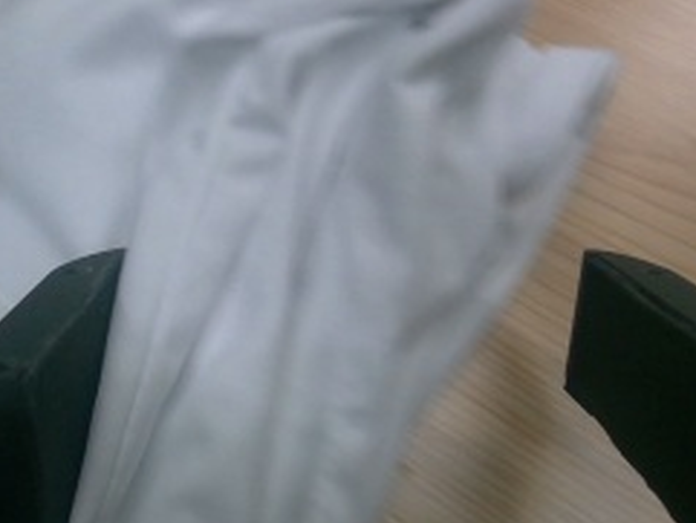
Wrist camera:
### What depth does the camera see point (264, 41) at?
About 13.8 centimeters.

### If I'm looking through this camera, how far away is point (7, 114)?
Roughly 12.4 centimeters.

### Estimate depth: point (38, 498).
6.4 centimeters or so.

### Tell me the distance from the viewpoint to point (524, 140).
12.7 centimeters from the camera.

### Check if point (503, 70) is closer to camera than point (140, 278). True or false?
False.

### How far away from the viewer does point (651, 62) sit?
Its depth is about 14.9 centimeters.

### Give me the direct distance from point (140, 278) to point (503, 70).
~8.9 centimeters

